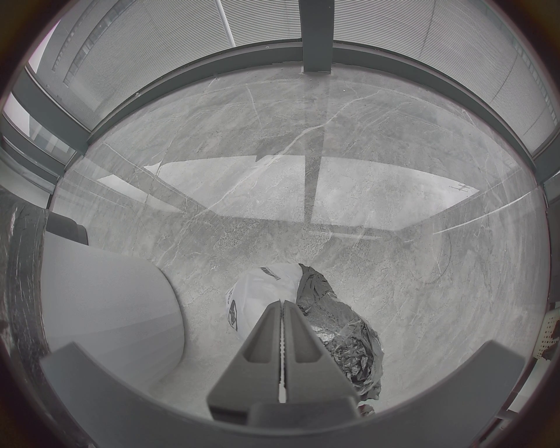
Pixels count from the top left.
Which one is closer up, the spot at pixel <209, 224> or the spot at pixel <178, 173>?
=> spot at pixel <209, 224>
In terms of distance from the camera, does the spot at pixel <312, 112> exceed the spot at pixel <212, 344>?
=> Yes
how far away is the spot at pixel <415, 264> from the camera in this shot
(Unit: m)
=> 0.140
